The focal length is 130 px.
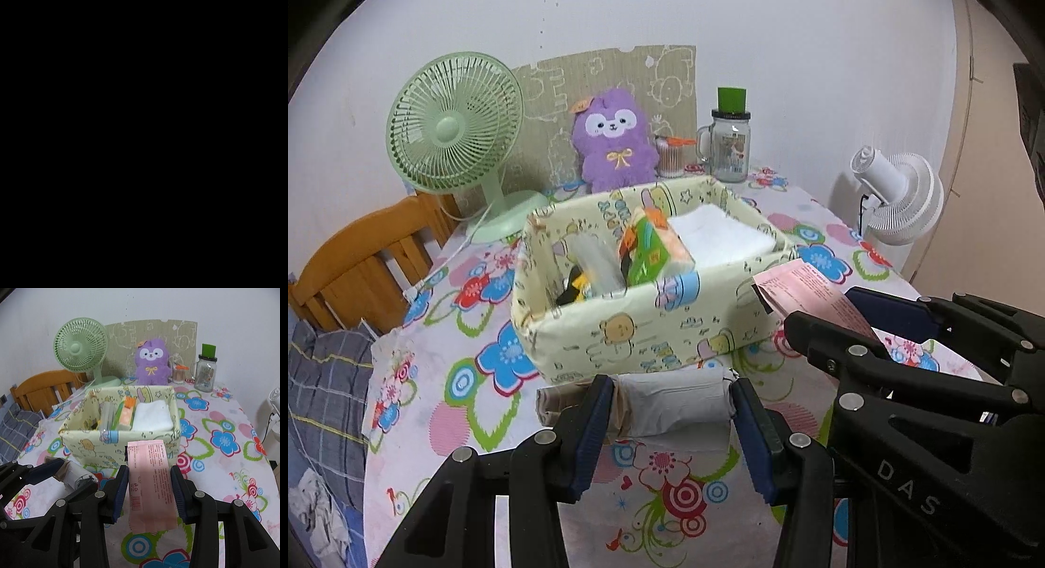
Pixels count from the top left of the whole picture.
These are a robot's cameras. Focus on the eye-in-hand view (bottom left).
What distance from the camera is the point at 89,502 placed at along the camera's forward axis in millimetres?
68

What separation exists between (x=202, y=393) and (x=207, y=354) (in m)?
0.154

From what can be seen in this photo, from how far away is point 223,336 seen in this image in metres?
0.388

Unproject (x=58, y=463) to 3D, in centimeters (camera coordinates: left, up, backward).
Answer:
(10.0, -4.1, -13.5)

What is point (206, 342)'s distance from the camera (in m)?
0.435

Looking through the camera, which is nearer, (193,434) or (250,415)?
(193,434)

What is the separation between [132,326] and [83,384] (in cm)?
39.5

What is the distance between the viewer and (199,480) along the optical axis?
206mm

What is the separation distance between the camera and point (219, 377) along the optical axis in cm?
52.3

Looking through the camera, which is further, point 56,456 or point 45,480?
point 56,456

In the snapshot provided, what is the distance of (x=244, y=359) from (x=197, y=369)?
29.8 centimetres

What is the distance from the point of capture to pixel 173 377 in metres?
0.519

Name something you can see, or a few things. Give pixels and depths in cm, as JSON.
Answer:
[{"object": "yellow fabric storage box", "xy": [90, 445], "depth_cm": 19.2}, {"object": "pink flat packet", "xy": [150, 481], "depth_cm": 10.9}, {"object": "orange-green tissue pack", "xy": [125, 415], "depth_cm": 21.2}, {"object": "purple plush toy", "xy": [152, 361], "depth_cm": 45.4}, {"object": "white folded cloth", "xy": [152, 417], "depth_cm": 21.1}]

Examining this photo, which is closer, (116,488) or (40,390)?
(116,488)

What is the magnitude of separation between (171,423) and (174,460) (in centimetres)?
6.2

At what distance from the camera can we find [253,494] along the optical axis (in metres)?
0.155

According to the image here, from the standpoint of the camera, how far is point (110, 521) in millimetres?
63

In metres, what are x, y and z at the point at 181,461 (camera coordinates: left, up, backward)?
(-0.081, -0.064, -0.243)
